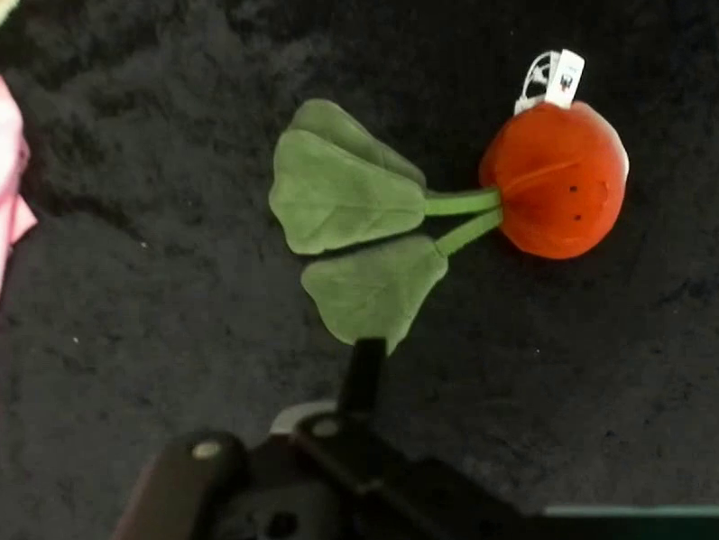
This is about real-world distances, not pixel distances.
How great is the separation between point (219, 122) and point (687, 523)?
320 mm

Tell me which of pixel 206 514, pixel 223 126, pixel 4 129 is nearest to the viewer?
pixel 206 514

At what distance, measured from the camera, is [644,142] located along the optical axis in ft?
1.24

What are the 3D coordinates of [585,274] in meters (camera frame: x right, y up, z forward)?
(0.136, -0.003, 0.385)

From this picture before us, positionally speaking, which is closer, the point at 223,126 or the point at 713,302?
the point at 223,126

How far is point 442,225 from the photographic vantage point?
0.34 m

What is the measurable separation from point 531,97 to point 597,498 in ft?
0.82

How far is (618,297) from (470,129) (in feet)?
0.45

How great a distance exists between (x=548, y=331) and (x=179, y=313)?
210 mm

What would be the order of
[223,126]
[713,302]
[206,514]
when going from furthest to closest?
[713,302]
[223,126]
[206,514]

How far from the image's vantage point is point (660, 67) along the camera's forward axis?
373mm

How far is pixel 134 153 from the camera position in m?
0.36

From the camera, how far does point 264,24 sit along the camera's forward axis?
1.178ft

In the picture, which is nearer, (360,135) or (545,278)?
(360,135)

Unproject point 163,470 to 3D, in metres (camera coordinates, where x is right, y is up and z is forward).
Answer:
(-0.030, -0.031, 0.106)

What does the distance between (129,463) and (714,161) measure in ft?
1.25

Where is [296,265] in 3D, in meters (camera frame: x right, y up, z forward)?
(-0.034, 0.003, 0.373)

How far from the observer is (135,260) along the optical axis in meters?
0.37

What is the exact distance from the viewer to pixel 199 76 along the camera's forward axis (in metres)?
0.36

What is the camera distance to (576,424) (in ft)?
1.30

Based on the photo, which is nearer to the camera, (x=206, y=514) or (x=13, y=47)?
(x=206, y=514)

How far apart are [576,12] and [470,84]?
75 mm

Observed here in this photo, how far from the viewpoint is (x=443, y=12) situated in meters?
0.36
